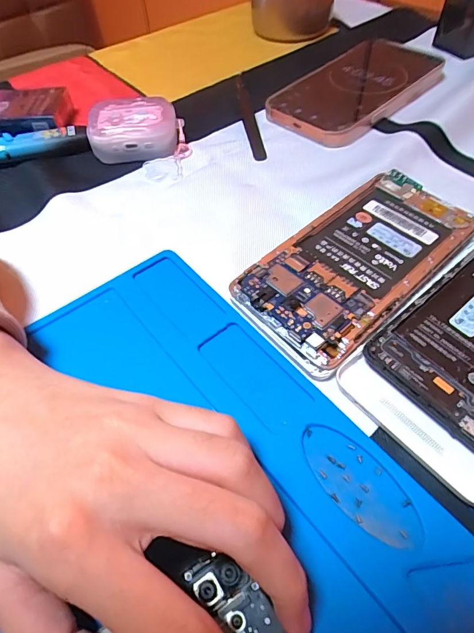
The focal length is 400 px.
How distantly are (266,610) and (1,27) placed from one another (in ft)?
4.067

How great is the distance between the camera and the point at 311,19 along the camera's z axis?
0.452m

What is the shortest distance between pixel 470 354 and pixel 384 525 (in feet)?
0.284

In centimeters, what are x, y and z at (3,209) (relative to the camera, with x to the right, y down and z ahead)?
(-16.2, -7.4, 27.6)

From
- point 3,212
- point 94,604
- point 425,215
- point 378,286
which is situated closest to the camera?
point 94,604

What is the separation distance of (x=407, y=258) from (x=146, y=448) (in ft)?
0.560

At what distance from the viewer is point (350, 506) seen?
0.509 feet

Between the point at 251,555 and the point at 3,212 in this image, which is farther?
the point at 3,212

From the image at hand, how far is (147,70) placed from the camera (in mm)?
483

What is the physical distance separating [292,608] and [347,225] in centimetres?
18.9

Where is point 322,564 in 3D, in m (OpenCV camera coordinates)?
(0.031, 0.090, 0.144)

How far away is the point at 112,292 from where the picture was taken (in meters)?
0.225

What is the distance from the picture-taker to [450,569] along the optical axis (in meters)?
0.140

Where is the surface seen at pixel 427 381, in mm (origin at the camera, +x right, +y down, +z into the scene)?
(84, 29, 175)

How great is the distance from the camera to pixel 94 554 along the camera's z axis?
106 millimetres

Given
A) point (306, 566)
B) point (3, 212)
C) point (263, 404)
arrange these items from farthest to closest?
point (3, 212)
point (263, 404)
point (306, 566)

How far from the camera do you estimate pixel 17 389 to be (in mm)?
153

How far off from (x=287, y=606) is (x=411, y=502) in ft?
0.212

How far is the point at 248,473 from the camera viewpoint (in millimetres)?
125

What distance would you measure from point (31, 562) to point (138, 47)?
0.517 metres

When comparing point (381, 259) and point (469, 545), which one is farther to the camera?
point (381, 259)

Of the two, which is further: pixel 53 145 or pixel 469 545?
pixel 53 145

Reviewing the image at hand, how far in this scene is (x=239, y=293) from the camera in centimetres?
20.7
